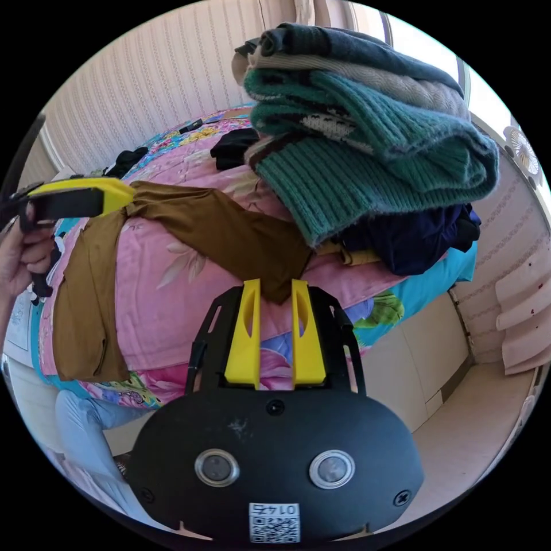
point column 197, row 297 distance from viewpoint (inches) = 7
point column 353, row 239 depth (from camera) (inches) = 6
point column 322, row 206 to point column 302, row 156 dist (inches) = 2
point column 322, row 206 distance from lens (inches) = 4
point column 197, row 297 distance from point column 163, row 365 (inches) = 4
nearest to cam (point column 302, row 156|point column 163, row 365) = point column 302, row 156
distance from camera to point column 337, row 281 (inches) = 7
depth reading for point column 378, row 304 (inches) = 7
